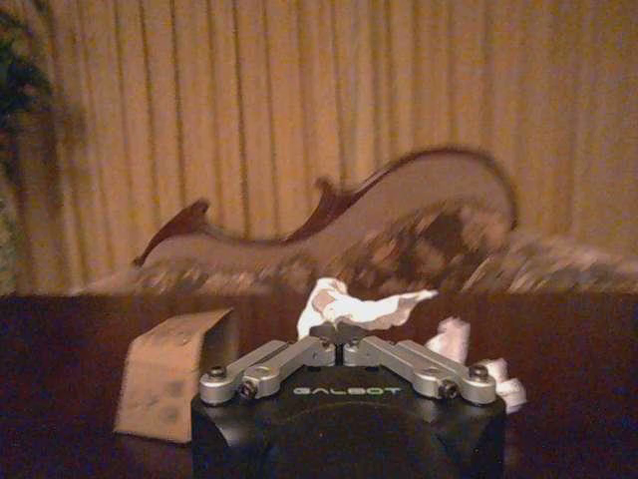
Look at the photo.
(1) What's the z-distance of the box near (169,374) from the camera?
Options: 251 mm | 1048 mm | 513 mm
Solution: 251 mm
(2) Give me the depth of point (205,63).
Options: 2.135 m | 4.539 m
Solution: 2.135 m
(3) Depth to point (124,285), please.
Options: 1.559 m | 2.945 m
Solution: 1.559 m
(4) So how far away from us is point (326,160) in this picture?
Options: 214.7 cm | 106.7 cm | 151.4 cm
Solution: 214.7 cm
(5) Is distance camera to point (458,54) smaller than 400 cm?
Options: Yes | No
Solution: Yes
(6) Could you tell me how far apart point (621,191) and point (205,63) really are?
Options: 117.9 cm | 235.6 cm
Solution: 235.6 cm
